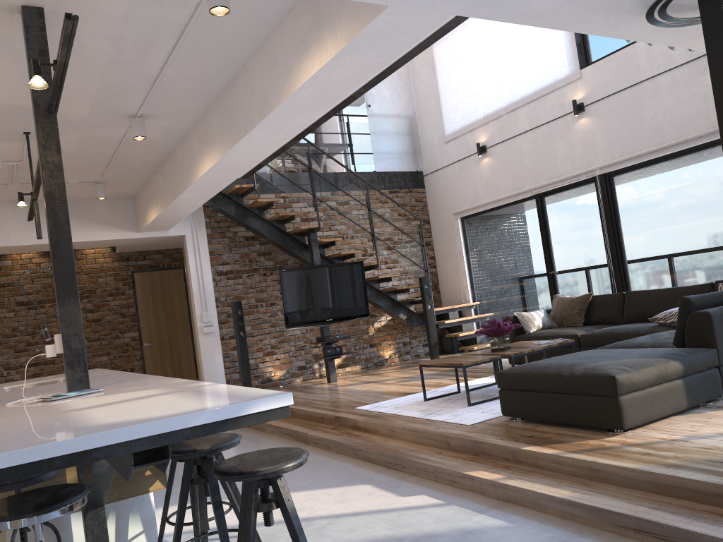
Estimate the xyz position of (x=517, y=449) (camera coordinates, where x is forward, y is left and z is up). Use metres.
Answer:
(3.58, -0.89, -0.96)

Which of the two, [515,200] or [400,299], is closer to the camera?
[515,200]

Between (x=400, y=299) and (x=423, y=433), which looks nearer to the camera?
(x=423, y=433)

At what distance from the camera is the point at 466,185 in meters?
9.26

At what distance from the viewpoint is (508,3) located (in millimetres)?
2513

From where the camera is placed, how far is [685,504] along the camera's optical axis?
2666 millimetres

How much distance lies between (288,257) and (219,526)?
20.7 ft

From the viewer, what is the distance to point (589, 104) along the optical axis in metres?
7.27

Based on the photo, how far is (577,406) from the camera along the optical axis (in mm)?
3757

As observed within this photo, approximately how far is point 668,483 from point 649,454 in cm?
34

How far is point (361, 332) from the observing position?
365 inches

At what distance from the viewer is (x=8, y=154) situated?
5.45 meters

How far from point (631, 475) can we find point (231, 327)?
6.14 m

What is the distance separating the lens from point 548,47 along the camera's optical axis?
7677mm

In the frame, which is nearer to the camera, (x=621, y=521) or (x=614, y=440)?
(x=621, y=521)

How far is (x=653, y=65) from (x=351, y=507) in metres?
5.57

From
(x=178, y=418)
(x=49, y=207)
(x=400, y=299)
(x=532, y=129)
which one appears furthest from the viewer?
(x=400, y=299)

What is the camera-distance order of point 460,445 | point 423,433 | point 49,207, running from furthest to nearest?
point 423,433, point 460,445, point 49,207

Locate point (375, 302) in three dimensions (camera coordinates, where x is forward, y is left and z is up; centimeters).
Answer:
(881, -20, -31)

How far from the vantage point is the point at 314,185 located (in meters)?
7.98

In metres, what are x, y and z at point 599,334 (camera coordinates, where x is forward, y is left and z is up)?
(6.02, -2.28, -0.51)

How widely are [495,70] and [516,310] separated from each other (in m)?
3.29

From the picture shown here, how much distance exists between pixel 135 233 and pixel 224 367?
204 cm
